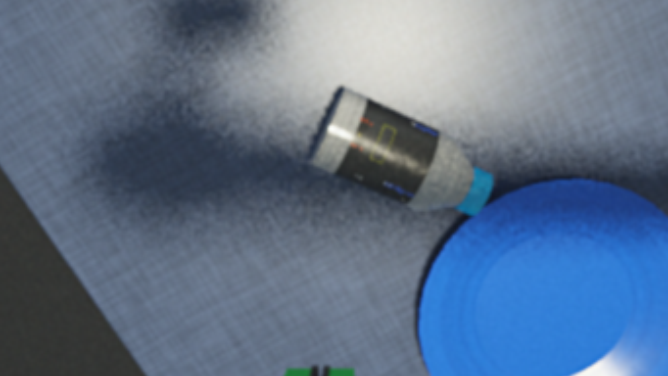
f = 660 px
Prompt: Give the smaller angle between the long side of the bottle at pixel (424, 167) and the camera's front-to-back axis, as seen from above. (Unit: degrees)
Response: 64 degrees

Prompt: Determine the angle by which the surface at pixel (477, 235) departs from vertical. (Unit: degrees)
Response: 68 degrees

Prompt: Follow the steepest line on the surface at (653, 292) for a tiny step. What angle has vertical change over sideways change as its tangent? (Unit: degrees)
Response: 22 degrees

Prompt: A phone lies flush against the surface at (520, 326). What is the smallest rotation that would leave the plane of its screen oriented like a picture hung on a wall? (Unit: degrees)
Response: 90 degrees

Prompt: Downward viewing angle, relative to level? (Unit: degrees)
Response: 77 degrees

